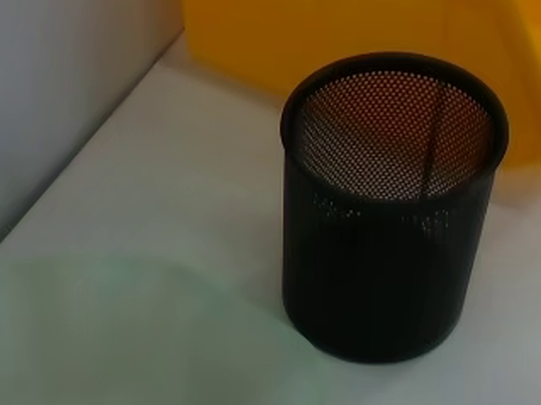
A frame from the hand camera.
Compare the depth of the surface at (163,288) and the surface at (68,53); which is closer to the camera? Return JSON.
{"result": "surface at (163,288)"}
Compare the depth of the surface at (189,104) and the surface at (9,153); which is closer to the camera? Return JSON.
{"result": "surface at (9,153)"}
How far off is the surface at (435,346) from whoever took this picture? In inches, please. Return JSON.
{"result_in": 17.8}
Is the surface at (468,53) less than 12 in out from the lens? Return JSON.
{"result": false}
